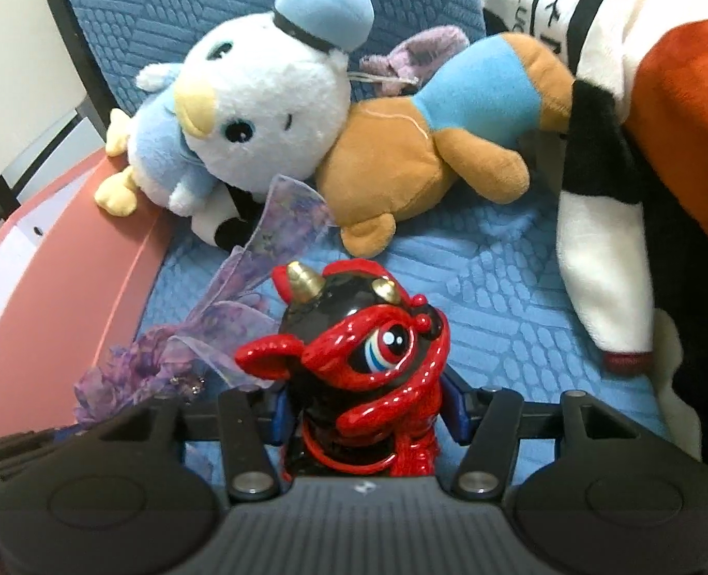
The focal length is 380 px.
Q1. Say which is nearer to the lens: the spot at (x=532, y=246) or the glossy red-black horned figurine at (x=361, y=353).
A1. Of the spot at (x=532, y=246) and the glossy red-black horned figurine at (x=361, y=353), nearest the camera position is the glossy red-black horned figurine at (x=361, y=353).

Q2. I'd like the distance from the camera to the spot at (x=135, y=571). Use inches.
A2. Relative to the camera, the spot at (x=135, y=571) sits at a depth of 1.4 inches.

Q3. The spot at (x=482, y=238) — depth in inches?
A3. The estimated depth of the spot at (x=482, y=238) from the camera is 9.1 inches.

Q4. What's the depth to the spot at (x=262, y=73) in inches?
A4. Along the camera's viewing axis, the spot at (x=262, y=73) is 7.2 inches out.

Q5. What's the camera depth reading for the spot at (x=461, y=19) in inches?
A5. The range from the camera to the spot at (x=461, y=19) is 9.1 inches.

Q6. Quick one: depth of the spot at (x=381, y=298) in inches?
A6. Relative to the camera, the spot at (x=381, y=298) sits at a depth of 4.6 inches.

